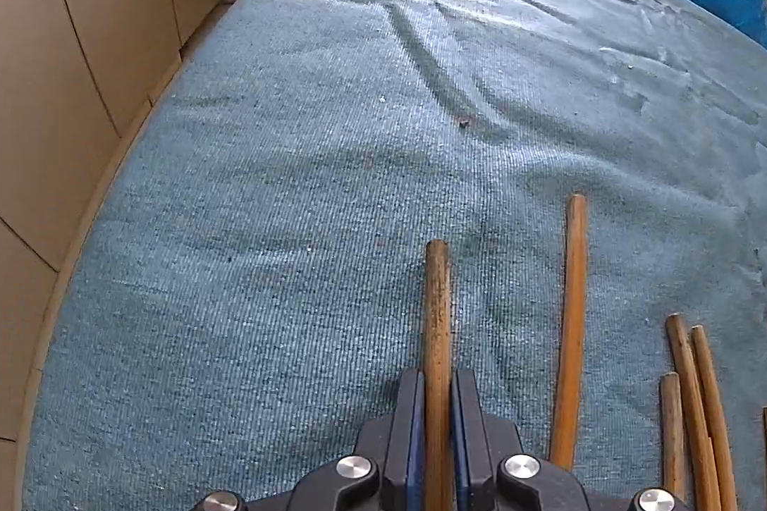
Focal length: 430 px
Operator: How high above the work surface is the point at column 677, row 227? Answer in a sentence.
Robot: The point at column 677, row 227 is 0.0 centimetres above the work surface.
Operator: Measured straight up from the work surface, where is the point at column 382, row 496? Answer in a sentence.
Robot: Measured up from the work surface, the point at column 382, row 496 is at 4.7 centimetres.
